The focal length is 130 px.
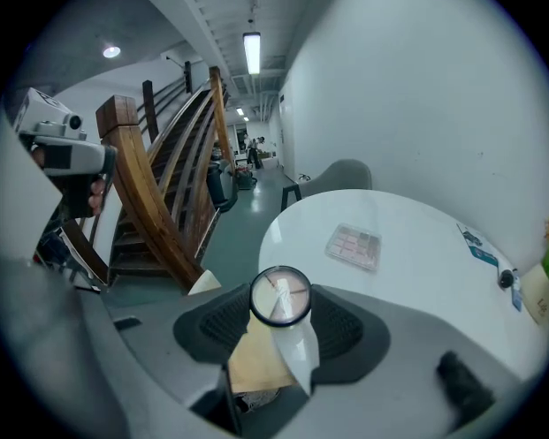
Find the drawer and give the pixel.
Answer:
(256, 357)

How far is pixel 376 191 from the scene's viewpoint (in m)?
0.392

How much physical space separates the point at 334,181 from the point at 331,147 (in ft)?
1.574

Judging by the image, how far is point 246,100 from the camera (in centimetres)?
315.4

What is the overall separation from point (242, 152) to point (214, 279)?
448.2 cm

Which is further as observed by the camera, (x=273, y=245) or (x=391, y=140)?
(x=391, y=140)

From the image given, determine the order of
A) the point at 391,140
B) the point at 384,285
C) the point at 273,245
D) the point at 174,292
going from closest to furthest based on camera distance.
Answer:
the point at 384,285, the point at 273,245, the point at 391,140, the point at 174,292

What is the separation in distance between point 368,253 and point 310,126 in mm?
1674

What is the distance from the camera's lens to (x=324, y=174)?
0.810 m

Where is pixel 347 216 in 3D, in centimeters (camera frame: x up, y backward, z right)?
(0.6, -28.4, 17.0)

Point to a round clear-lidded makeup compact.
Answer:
(280, 294)

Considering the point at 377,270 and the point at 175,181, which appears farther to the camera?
the point at 175,181

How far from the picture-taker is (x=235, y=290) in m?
0.085

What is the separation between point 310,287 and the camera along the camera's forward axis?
3.65 inches

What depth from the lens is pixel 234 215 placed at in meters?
1.899

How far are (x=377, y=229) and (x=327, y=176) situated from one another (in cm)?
65.2

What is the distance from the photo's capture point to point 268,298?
3.69 inches

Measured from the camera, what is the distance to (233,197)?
86.65 inches

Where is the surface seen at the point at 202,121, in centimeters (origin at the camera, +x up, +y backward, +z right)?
(122.8, -135.4, -92.5)
